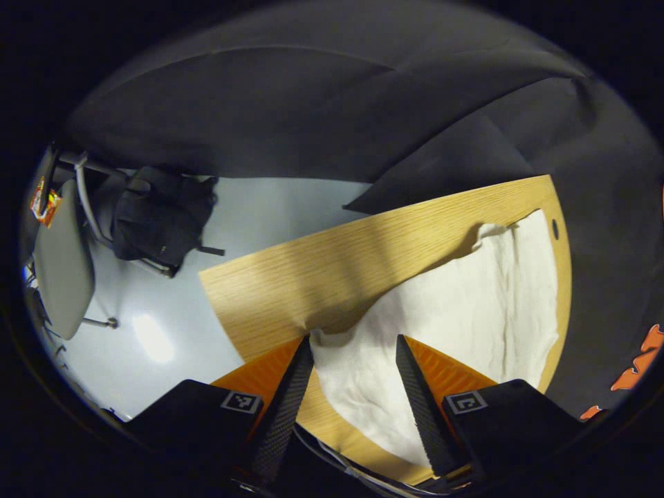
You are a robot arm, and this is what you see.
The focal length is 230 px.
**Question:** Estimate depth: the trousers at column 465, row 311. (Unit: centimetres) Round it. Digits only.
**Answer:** 18

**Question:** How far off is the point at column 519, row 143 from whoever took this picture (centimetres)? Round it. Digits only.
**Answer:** 33

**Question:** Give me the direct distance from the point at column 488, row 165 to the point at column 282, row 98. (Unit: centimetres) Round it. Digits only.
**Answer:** 54

